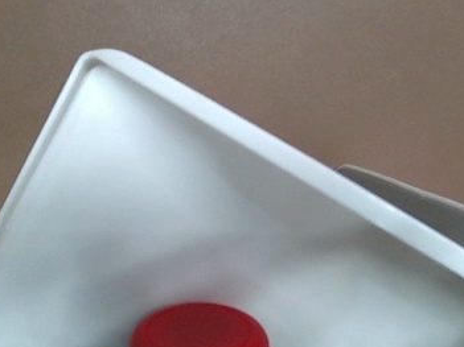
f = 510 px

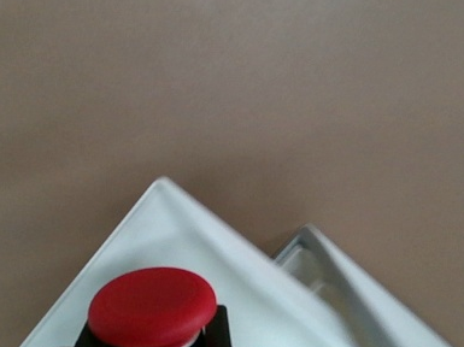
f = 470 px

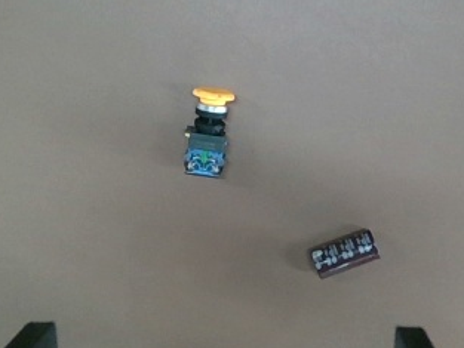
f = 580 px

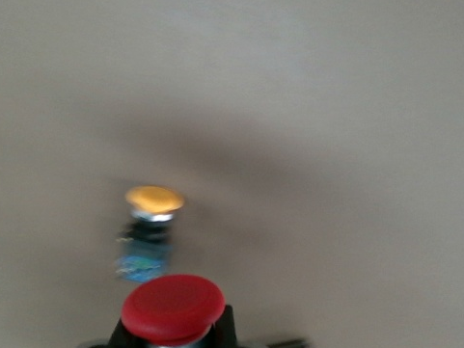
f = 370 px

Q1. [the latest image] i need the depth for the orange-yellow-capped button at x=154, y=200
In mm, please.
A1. 293 mm or so.

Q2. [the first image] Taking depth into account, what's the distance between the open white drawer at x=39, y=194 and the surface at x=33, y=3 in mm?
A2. ~172 mm

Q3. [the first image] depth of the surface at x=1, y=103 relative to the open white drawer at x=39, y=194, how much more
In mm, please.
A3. 138 mm behind.

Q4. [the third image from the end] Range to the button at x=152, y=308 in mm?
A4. Roughly 138 mm.

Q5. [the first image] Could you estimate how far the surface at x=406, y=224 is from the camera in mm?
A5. 118 mm.

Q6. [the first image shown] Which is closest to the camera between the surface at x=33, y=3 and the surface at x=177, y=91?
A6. Looks like the surface at x=177, y=91.

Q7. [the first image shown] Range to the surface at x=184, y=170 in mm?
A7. That's 144 mm.

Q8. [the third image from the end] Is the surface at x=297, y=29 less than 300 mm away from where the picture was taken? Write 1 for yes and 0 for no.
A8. 0

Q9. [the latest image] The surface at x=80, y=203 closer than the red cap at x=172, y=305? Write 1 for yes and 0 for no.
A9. 0

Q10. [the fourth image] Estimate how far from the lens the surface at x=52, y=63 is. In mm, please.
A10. It's 297 mm away.

